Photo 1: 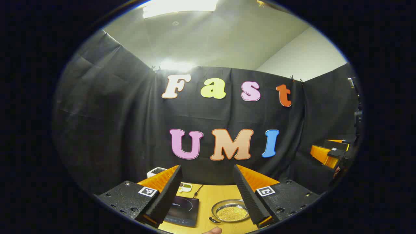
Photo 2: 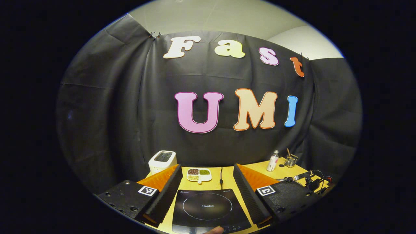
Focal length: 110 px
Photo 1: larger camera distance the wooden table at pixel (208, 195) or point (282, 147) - Point (282, 147)
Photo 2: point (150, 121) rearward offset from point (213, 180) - 10.9 cm
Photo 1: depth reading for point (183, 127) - 84.9 cm
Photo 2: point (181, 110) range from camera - 63.4 cm
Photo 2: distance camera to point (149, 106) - 62.0 cm
